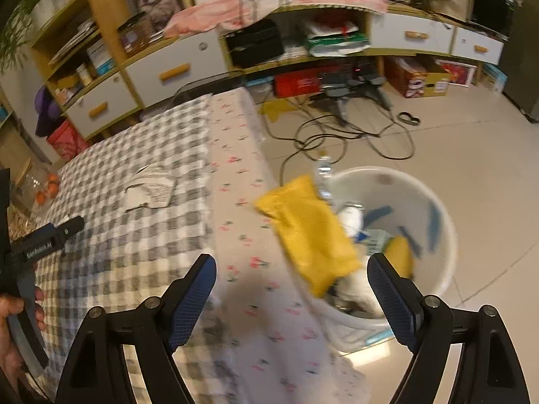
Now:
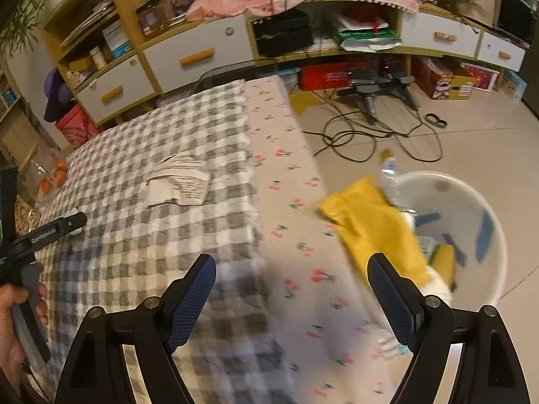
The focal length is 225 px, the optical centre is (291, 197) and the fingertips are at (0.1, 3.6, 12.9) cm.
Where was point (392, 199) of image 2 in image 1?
[322, 194]
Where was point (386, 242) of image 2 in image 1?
[316, 233]
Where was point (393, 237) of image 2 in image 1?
[321, 228]
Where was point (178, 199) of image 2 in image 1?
[149, 203]
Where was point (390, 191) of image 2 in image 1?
[323, 187]
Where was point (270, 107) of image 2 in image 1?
[229, 119]
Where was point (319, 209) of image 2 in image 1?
[258, 205]
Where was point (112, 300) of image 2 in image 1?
[97, 291]
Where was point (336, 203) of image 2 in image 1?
[274, 199]
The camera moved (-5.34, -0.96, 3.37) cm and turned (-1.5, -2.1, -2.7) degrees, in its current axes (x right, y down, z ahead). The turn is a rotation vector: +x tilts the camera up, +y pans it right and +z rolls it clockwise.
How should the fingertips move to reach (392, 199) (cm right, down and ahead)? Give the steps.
Match in image 1: (322, 194)
Lens distortion: too large to triangulate
Estimated depth ≈ 20.2 cm
Right of the camera ≈ 9.7 cm
Down from the camera ≈ 0.3 cm
From the fingertips = (right, down, depth) - fingertips = (9.7, 0.3, 20.2) - (0.1, 3.6, 12.9) = (9.6, -3.3, 7.3) cm
Between the fingers? no
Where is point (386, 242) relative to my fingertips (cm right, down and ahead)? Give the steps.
Match in image 1: (316, 233)
Lens distortion: too large to triangulate
Estimated depth ≈ 18.4 cm
Right of the camera ≈ 8.4 cm
Down from the camera ≈ 4.0 cm
From the fingertips = (right, down, depth) - fingertips = (8.4, 4.0, 18.4) - (0.1, 3.6, 12.9) = (8.3, 0.4, 5.5) cm
Between the fingers? no
